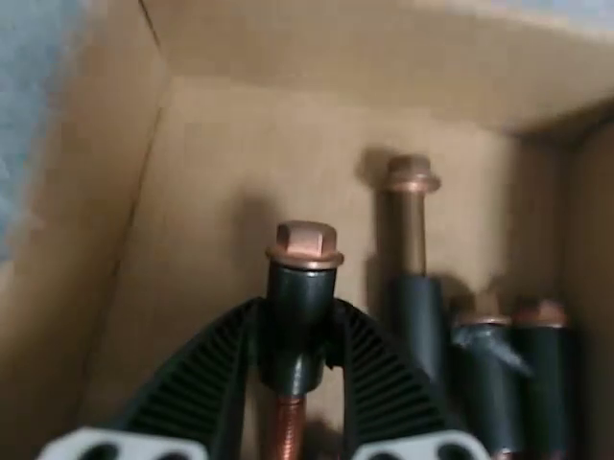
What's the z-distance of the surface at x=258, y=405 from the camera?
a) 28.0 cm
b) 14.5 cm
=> b
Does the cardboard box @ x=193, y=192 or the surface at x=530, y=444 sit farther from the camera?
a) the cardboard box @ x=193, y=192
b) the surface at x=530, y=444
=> a
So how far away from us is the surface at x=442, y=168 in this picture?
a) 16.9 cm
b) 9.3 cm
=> a
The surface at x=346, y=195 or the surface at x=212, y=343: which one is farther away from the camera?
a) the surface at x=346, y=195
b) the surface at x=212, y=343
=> a
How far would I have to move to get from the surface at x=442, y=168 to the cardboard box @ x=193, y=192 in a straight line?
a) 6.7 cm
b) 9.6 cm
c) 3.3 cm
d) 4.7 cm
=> b
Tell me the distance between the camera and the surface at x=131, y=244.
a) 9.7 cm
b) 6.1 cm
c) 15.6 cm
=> c
